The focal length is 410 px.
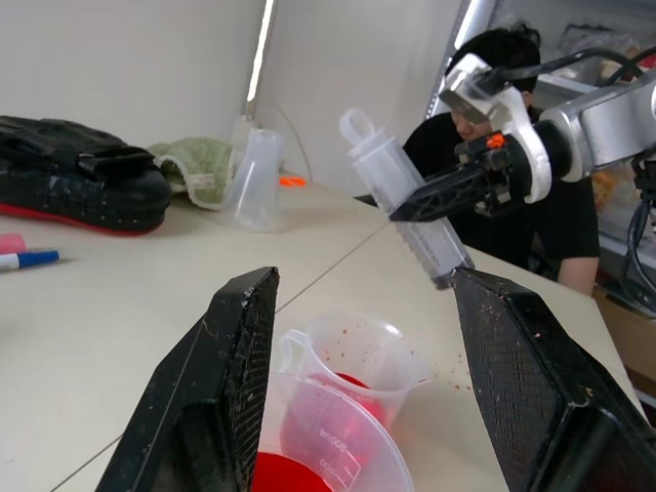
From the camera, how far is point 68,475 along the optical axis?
8.34 inches

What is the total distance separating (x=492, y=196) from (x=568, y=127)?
0.07 m

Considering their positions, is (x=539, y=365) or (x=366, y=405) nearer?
(x=539, y=365)

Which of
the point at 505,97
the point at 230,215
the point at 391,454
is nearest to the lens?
the point at 391,454

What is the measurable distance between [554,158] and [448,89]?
88mm

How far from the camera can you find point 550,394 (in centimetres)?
6.0

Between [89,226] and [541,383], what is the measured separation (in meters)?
0.47

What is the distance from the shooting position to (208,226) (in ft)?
1.74

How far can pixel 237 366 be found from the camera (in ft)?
0.22

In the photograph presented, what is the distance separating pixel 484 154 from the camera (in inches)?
10.81

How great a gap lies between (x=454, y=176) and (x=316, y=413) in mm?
177

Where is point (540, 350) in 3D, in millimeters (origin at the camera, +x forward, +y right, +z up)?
(65, 35, -16)

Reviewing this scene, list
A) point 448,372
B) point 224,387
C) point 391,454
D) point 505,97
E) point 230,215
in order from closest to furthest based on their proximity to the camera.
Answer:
point 224,387 → point 391,454 → point 505,97 → point 448,372 → point 230,215

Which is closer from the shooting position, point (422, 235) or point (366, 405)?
point (366, 405)

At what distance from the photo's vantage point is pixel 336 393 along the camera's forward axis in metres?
0.19

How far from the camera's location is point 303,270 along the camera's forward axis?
0.50 meters

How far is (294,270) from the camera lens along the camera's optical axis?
0.49 m

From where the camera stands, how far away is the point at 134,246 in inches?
17.09

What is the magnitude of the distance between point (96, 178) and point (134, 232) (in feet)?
0.23

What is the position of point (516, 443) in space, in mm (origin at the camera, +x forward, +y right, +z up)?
(69, 33, -33)

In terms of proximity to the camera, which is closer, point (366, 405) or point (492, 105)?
point (366, 405)

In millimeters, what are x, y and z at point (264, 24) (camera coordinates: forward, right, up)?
(1036, -161, 592)
